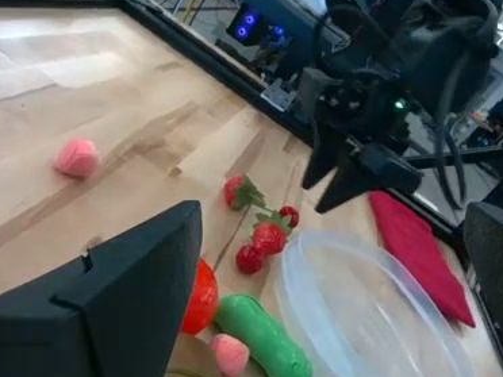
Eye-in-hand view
[request] If the gripper moved a little to the right in this view, would it get closer to the pink ball at (77, 161)?
[reply] No
[request] To bring the pink ball at (77, 161) horizontally closer to the green elongated toy vegetable at (242, 319), is moving it leftward in the image the wrong way?
[reply] Yes
[request] A caption banner slides in from one edge of the photo. From which edge, bottom or top, must it come to cover the pink ball at (77, 161) before the green elongated toy vegetable at (242, 319)?
[reply] Top
[request] Tearing strips off a print of this image starting at its top, which of the strawberry at (248, 258) or the green elongated toy vegetable at (242, 319) is torn away first?
[reply] The strawberry
